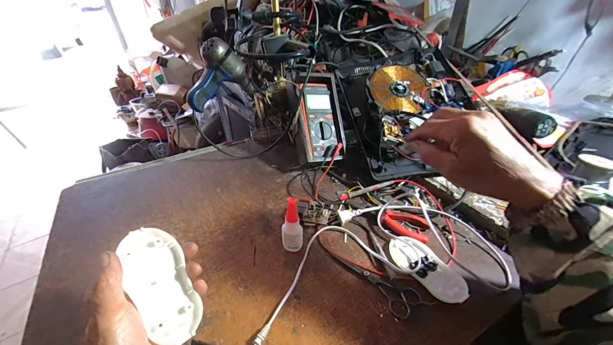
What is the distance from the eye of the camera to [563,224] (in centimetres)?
24.1

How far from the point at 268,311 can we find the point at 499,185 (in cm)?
31.0

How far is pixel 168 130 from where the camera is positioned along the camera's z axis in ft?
6.897

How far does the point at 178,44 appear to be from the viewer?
158.3cm

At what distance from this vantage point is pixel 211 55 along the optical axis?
0.542 meters

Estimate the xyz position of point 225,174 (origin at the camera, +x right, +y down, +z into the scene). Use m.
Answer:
(-0.182, 0.005, 0.591)

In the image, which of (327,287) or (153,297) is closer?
(153,297)

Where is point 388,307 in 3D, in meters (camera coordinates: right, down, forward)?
(0.111, 0.181, 0.353)

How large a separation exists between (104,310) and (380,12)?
119.4 centimetres

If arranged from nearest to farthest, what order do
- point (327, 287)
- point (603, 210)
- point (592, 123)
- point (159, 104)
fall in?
point (603, 210) → point (327, 287) → point (592, 123) → point (159, 104)

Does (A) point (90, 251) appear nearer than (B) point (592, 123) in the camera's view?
Yes

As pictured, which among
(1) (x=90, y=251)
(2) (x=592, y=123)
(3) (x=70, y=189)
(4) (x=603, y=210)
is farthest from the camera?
(2) (x=592, y=123)

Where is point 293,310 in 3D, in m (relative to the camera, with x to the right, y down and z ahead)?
(-0.017, 0.183, 0.349)

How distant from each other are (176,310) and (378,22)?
3.821 feet

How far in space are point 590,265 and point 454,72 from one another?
617 millimetres

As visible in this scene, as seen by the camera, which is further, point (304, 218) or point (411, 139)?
point (304, 218)

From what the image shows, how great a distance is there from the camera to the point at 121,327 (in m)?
0.215

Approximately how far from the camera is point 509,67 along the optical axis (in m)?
0.857

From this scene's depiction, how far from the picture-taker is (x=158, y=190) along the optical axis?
1.791 feet

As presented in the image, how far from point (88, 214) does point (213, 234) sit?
9.44 inches

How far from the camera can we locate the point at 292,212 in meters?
0.384

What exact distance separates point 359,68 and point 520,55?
630 mm

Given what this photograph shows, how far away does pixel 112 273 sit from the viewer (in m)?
0.239
